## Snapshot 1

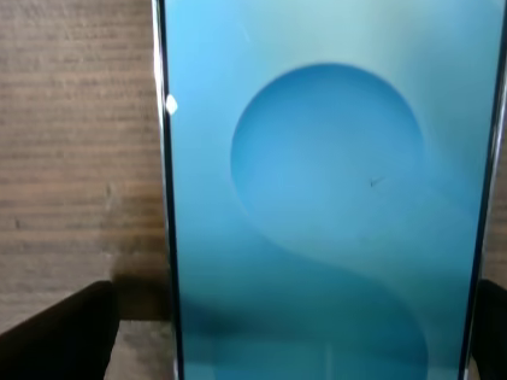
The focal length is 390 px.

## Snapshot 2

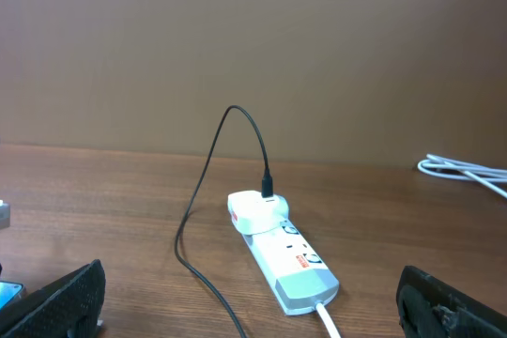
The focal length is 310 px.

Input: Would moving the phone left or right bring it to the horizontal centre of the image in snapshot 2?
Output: Right.
